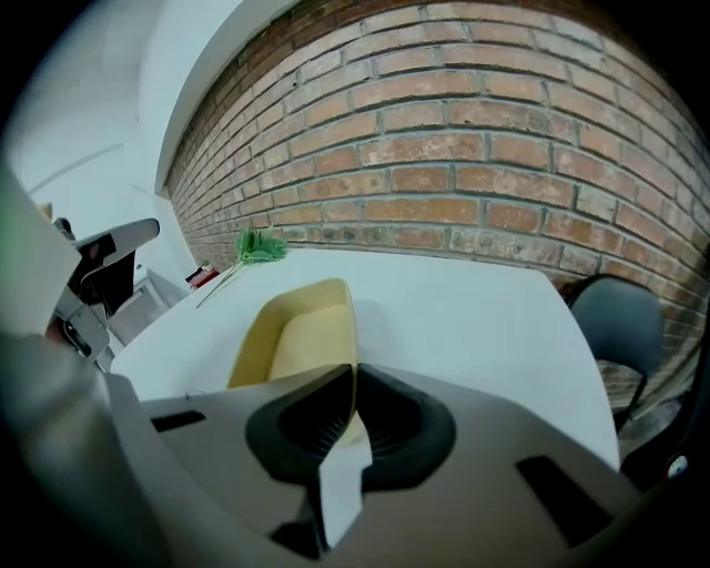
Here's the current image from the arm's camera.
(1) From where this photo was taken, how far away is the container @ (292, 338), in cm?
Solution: 18.0
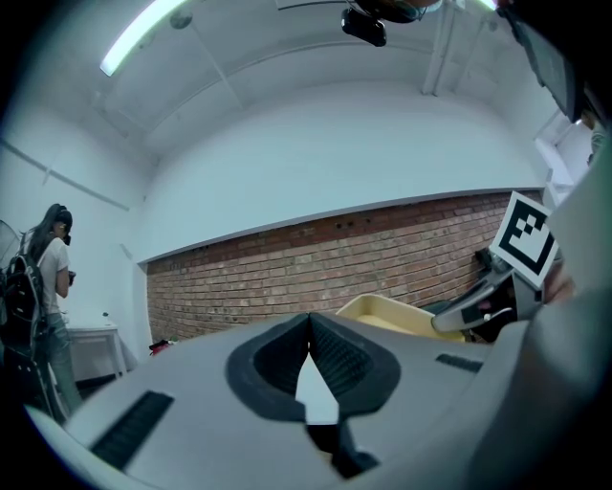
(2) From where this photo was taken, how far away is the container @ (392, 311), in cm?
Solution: 20.1
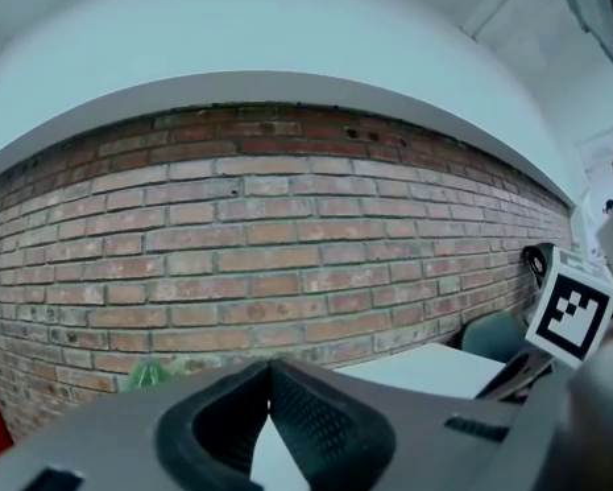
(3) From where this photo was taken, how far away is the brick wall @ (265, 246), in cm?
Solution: 43.9
